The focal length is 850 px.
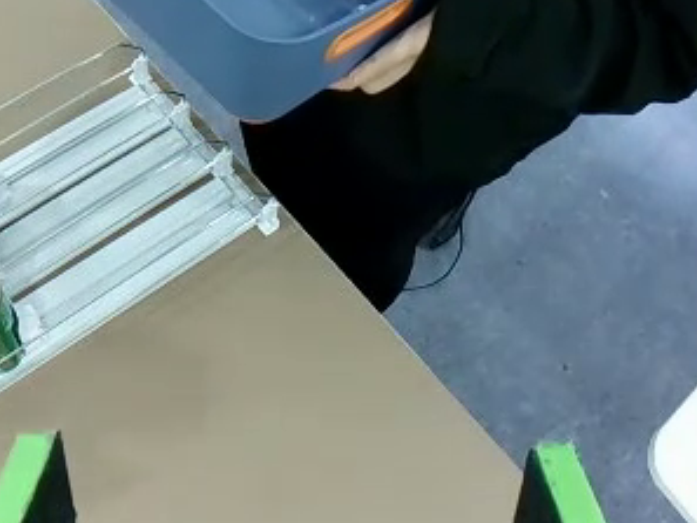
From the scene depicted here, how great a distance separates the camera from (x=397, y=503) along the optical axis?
740mm

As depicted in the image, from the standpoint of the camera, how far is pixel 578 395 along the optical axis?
5.959 feet

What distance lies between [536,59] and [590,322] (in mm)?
1391

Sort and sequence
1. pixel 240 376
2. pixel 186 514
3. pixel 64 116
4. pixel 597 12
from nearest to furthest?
pixel 597 12 < pixel 186 514 < pixel 240 376 < pixel 64 116

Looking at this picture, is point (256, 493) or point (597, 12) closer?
point (597, 12)

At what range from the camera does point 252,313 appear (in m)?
0.800

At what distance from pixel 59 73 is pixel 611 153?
159.7 centimetres

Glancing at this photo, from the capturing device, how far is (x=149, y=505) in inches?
27.63

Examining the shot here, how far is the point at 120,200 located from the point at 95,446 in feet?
0.827

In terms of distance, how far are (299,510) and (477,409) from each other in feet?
3.574

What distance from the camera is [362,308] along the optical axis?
0.822 metres

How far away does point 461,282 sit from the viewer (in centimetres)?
188.3

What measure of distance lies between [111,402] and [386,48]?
15.63 inches

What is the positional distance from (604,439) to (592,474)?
8.6cm

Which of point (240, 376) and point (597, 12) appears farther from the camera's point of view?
point (240, 376)

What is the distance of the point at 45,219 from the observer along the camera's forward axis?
800 millimetres

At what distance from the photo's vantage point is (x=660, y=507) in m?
1.735

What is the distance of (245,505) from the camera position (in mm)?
717

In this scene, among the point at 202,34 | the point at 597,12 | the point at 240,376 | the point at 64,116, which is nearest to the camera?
the point at 202,34

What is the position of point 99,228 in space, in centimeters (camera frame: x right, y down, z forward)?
(-24.5, -3.2, 80.6)

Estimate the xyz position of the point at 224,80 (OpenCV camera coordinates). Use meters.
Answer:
(-0.084, -0.123, 0.560)

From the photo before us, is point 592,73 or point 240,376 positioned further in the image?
point 240,376

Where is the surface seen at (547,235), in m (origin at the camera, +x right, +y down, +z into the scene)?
(0.477, -0.059, 1.976)
